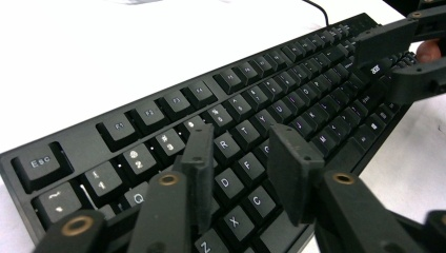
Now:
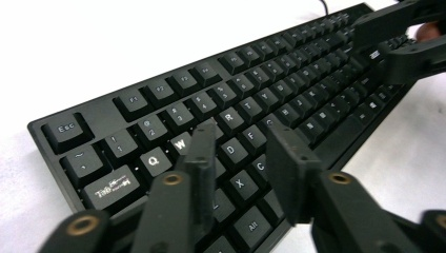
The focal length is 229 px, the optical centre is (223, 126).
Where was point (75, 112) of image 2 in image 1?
[52, 141]
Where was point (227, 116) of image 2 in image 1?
[222, 143]
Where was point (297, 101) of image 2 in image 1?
[296, 124]
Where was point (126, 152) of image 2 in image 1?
[109, 189]
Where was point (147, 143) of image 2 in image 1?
[133, 178]
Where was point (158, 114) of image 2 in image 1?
[146, 142]
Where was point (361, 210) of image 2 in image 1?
on the gripper
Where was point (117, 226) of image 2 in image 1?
on the gripper
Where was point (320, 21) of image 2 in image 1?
[320, 33]
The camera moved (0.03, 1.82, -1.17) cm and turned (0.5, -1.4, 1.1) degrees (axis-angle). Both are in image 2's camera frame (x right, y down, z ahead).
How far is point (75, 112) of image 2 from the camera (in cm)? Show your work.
Match in image 1: (52, 141)
Lens distortion: small
With the camera's turn undone = (52, 141) rotated by (-0.5, 1.4, -1.1) degrees = (61, 146)
Shift in y = 146 − 112 = 34 px
Pixels from centre = 146 − 126 = 20 px
Depth = (focal length × move down − pixels from centre × move ahead) / shift = (229 × 1.82 − 20 × (-1.17)) / 34 = (416.78 − (-23.4)) / 34 = 440.18 / 34 = 12.9 cm
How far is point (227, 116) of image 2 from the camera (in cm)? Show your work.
Match in image 1: (222, 143)
Lens distortion: small
With the camera's turn undone = (222, 143) rotated by (-0.5, 1.4, -1.1) degrees = (228, 145)
Shift in y = 145 − 116 = 29 px
Pixels from centre = 145 − 126 = 19 px
Depth = (focal length × move down − pixels from centre × move ahead) / shift = (229 × 1.82 − 19 × (-1.17)) / 29 = (416.78 − (-22.23)) / 29 = 439.01 / 29 = 15.1 cm
